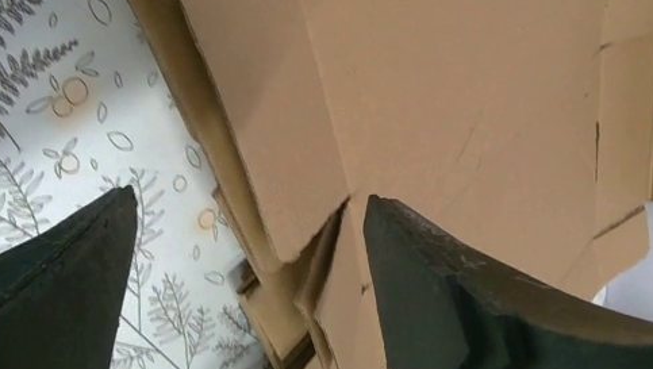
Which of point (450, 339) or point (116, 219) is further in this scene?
point (116, 219)

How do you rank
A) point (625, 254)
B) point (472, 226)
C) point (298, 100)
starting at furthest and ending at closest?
point (625, 254)
point (472, 226)
point (298, 100)

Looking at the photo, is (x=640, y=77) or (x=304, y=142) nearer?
(x=304, y=142)

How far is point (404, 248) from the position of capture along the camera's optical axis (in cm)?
11.7

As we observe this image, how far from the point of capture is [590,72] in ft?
1.34

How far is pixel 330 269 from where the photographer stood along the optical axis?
0.806ft

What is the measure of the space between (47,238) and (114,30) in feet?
0.32

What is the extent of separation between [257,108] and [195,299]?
3.73 inches

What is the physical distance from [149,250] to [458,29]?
0.17 metres

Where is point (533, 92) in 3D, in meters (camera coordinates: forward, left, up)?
(0.356, -0.121, 0.055)

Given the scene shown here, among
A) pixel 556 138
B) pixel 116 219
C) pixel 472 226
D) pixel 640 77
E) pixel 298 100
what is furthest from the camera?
pixel 640 77

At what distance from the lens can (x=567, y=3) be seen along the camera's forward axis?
0.35 meters

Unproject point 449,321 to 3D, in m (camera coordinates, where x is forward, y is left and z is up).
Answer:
(0.092, -0.018, -0.020)

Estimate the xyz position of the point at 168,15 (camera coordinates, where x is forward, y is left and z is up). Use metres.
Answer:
(0.164, 0.047, 0.050)

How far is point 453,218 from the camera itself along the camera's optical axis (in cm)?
33.8

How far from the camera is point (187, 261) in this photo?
23.2cm

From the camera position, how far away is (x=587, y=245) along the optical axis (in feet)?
1.69

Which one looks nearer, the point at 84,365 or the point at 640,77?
the point at 84,365

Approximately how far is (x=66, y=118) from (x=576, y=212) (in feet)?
1.34

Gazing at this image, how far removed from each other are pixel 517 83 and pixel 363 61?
0.14 meters

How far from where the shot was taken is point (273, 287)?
25.0cm

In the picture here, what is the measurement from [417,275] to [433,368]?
0.02 metres

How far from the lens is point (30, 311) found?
0.08m
